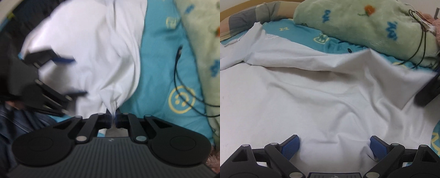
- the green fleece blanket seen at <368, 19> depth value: 35 centimeters.
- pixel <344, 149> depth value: 14 centimeters.
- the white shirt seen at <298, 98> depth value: 19 centimeters.
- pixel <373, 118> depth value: 16 centimeters.
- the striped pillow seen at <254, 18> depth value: 54 centimeters.
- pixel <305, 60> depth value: 20 centimeters.
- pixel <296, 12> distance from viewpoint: 46 centimeters.
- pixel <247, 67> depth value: 26 centimeters.
